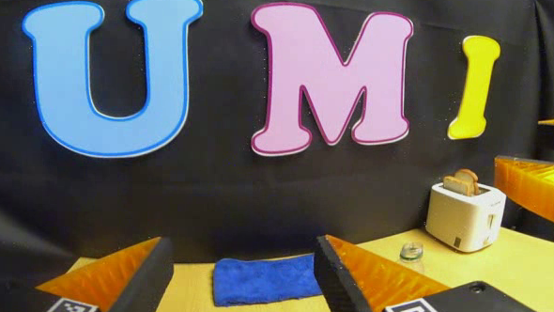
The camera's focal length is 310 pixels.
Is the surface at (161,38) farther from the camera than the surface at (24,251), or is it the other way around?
Between the surface at (24,251) and the surface at (161,38), the one that lies farther from the camera is the surface at (24,251).
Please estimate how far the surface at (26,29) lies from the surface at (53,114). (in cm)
Going straight from the surface at (26,29) to the surface at (53,114) covers 18.0 centimeters.
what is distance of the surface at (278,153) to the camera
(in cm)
The estimated depth of the surface at (278,153) from the camera is 52.6 centimeters.
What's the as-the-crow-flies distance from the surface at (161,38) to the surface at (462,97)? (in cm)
The surface at (161,38) and the surface at (462,97) sit about 66.9 centimeters from each other.
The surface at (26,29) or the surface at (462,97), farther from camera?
Of the surface at (26,29) and the surface at (462,97), the one farther from the camera is the surface at (462,97).
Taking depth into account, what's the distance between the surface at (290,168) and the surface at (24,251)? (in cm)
Straight-line distance, the surface at (290,168) to the surface at (24,251): 66.0 centimeters.
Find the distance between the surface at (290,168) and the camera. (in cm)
The distance from the camera to the surface at (290,168) is 55.6 centimeters.
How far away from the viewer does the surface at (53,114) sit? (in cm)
The camera sees the surface at (53,114) at a depth of 38.7 centimeters.
